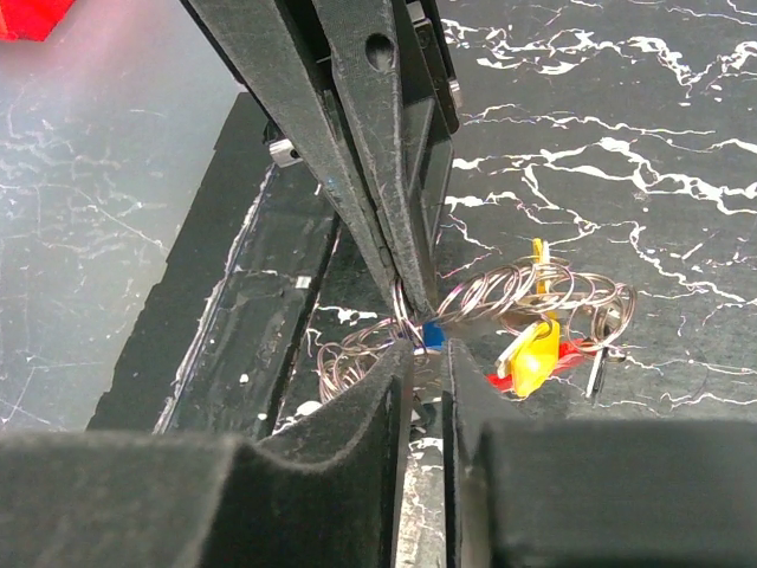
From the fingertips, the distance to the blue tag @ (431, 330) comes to 22 mm.
